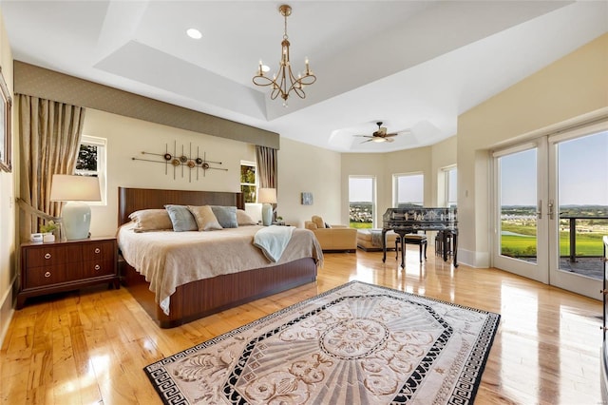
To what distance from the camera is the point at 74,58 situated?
300cm

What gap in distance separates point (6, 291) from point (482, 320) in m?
4.40

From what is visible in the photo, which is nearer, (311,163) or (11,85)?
(11,85)

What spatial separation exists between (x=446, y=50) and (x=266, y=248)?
2.91m

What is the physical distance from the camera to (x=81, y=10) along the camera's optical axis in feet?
7.78

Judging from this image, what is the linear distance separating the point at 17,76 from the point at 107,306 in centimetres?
289

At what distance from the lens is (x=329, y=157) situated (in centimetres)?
763

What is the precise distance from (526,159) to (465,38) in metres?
2.35

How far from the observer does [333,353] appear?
184 cm

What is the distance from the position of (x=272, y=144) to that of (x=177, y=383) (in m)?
4.89

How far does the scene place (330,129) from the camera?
5734mm

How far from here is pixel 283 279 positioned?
10.7ft

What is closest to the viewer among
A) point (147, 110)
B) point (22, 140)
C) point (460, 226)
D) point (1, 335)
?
point (1, 335)

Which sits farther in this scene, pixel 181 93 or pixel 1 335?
pixel 181 93

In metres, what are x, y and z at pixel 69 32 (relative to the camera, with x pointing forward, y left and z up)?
(2.61, 2.37, 1.72)

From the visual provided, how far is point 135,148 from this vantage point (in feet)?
13.2

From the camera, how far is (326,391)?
4.83 feet

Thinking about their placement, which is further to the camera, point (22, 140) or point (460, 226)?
point (460, 226)

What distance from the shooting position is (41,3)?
2.27m

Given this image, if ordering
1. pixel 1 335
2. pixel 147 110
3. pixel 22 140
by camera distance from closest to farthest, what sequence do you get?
1. pixel 1 335
2. pixel 22 140
3. pixel 147 110

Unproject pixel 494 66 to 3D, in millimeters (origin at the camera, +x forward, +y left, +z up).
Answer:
(3098, -2288, 1637)

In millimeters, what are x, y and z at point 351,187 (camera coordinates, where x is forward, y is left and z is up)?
(8148, -1486, 465)

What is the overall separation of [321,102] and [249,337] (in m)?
3.46
